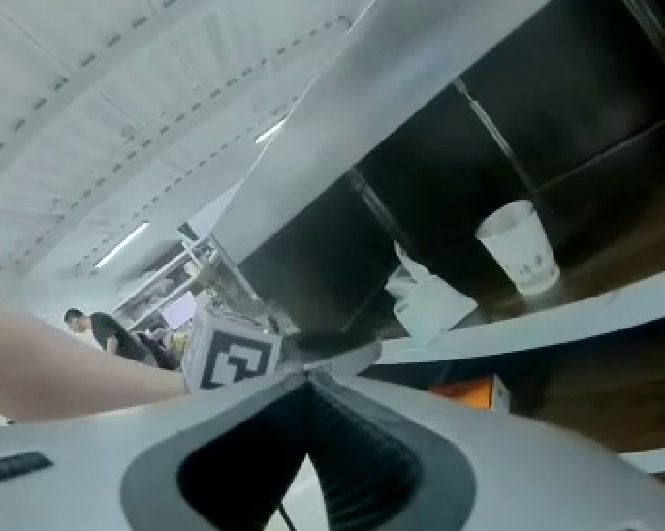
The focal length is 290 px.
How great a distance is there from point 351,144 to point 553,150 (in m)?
0.466

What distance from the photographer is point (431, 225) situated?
0.711 metres

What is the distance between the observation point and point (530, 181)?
19.98 inches

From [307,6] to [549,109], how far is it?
304.5 cm

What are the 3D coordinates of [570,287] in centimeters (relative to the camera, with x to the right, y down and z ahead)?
(24.4, 3.0, 25.8)

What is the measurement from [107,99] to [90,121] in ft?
0.847

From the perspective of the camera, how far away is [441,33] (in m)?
0.148

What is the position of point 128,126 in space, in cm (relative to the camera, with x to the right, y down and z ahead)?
(-198.3, -130.0, 226.2)

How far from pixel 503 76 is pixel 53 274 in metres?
4.980

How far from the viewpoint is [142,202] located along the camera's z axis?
11.621ft

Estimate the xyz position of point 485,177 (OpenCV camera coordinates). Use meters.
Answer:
(0.325, -0.178, 0.561)

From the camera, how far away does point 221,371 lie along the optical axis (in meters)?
0.222

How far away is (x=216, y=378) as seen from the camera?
222mm

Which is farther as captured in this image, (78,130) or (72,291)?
(72,291)

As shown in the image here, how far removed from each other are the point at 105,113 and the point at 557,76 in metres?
2.962

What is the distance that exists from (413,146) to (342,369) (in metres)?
0.532

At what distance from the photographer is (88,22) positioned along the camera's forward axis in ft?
3.540

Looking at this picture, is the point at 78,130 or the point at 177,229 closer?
the point at 78,130

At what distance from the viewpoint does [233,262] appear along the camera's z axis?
0.494m

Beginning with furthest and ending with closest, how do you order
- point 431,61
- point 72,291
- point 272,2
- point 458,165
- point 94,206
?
point 72,291
point 94,206
point 272,2
point 458,165
point 431,61

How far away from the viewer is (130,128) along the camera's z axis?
2.302 metres

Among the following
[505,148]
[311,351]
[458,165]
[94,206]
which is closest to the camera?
[311,351]

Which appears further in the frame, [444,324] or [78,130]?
[78,130]
